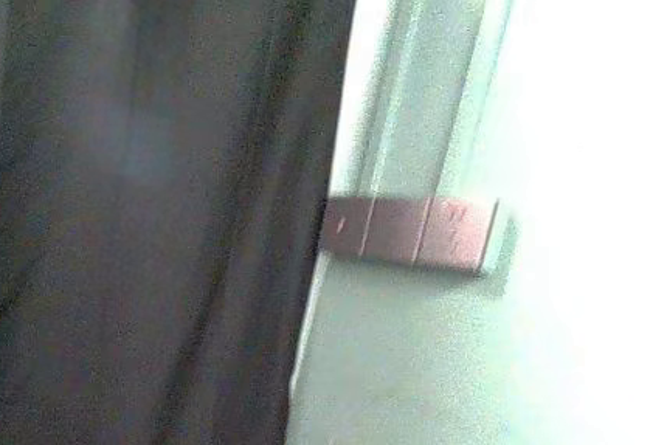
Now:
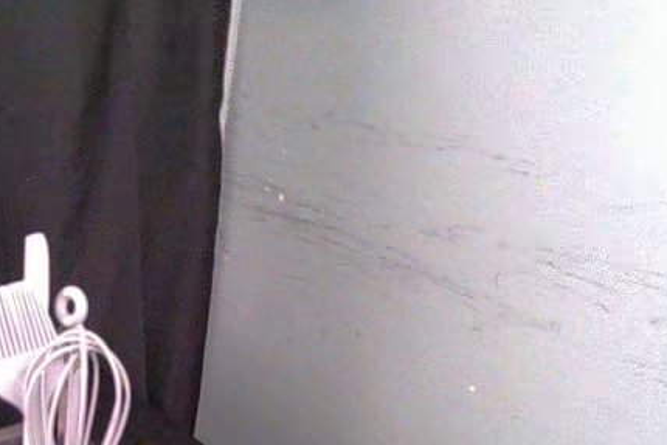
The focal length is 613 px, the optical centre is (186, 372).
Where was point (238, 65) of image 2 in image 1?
[307, 340]
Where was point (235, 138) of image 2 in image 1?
[302, 401]
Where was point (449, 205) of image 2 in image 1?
out of view
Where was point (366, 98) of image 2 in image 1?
[421, 382]
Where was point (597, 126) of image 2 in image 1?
[628, 434]
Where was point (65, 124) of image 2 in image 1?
[158, 373]
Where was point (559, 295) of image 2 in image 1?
out of view
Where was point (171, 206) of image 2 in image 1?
out of view
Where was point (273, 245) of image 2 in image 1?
out of view
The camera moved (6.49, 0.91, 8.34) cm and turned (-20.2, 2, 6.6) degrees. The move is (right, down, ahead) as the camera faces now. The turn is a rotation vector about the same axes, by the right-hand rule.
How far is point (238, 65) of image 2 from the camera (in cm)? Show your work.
In image 1: (307, 340)
Lens distortion: small
With the camera's turn undone = (307, 340) rotated by (20.2, -2, -6.6) degrees = (277, 97)
Parallax in x = 277 − 238 = 39 px
Pixels from centre = 277 − 186 = 91 px
Depth = (focal length × move right − pixels from centre × move ahead) / parallax = (613 × 6.49 − 91 × 8.34) / 39 = (3978.37 − 758.94) / 39 = 3219.43 / 39 = 82.5 cm
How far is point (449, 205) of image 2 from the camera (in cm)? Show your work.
In image 1: out of view, so can't triangulate
Depth by eye ≈ 66.5 cm
